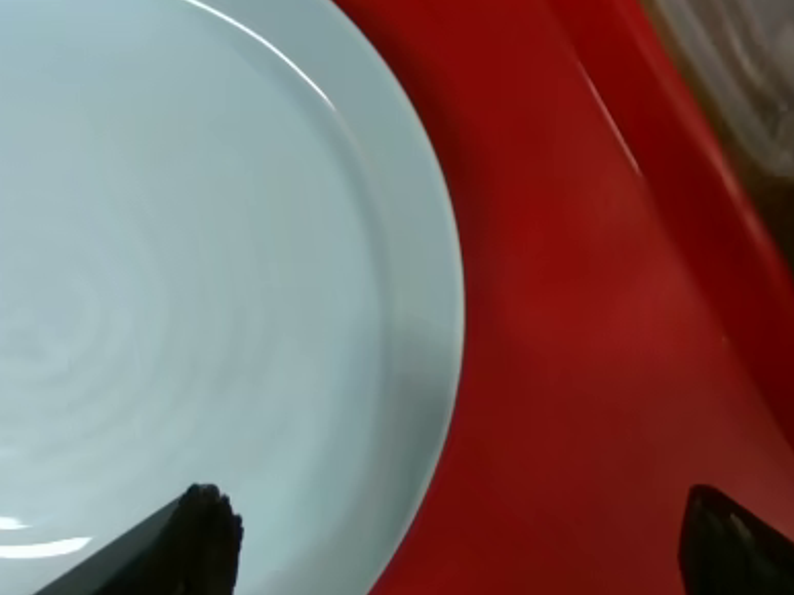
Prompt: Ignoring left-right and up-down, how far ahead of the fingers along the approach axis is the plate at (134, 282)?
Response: 0.063 m.

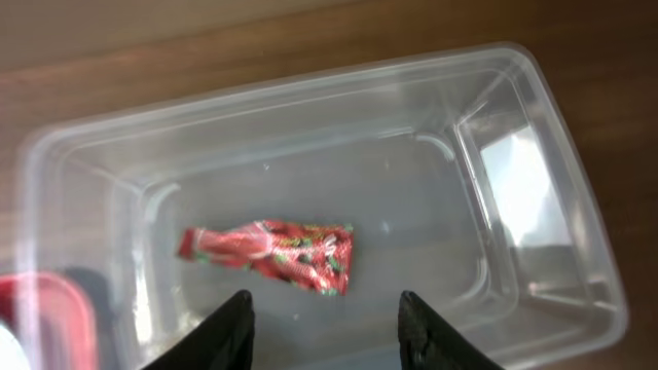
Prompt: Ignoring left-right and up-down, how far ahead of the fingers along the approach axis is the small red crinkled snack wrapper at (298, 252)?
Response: 0.147 m.

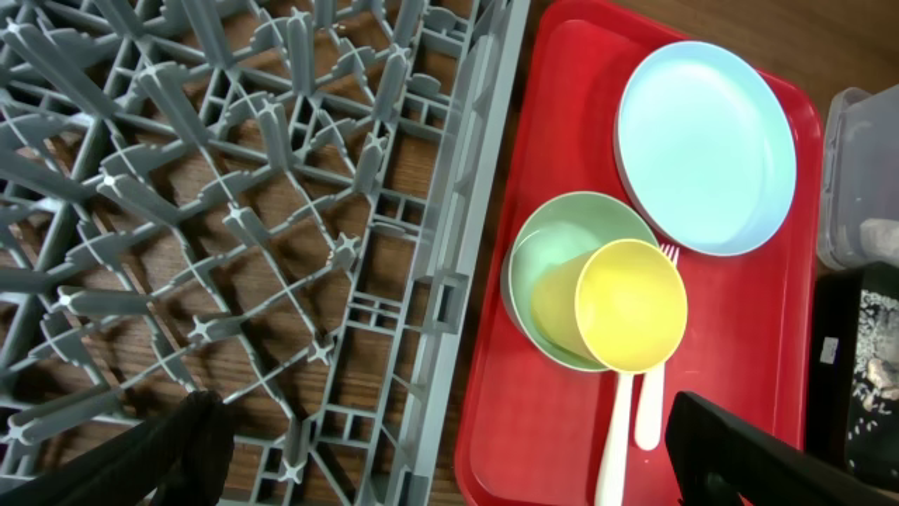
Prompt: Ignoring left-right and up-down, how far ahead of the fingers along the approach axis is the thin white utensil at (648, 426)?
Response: 0.182 m.

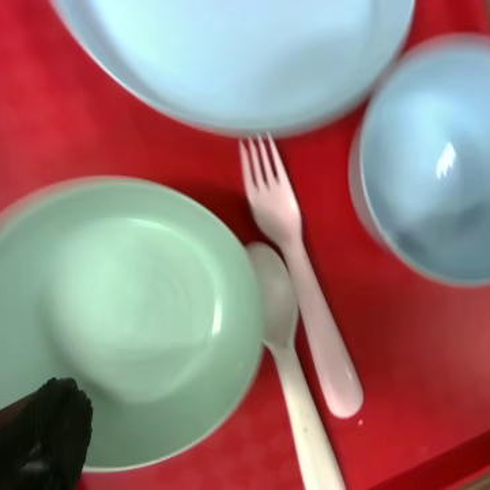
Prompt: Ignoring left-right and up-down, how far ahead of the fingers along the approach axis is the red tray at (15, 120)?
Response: 0.142 m.

